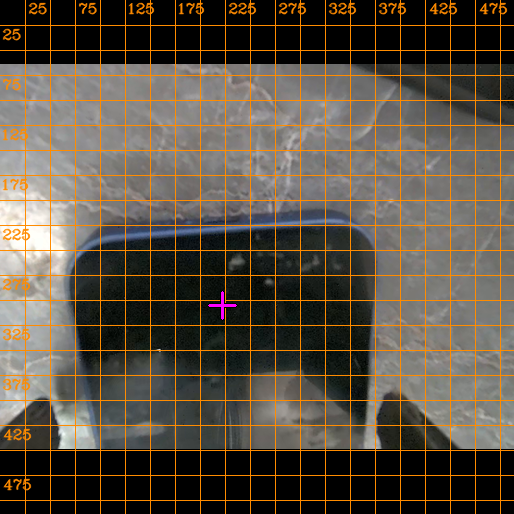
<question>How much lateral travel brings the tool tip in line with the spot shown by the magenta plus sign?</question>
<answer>My estimate is 0.3 cm right.</answer>
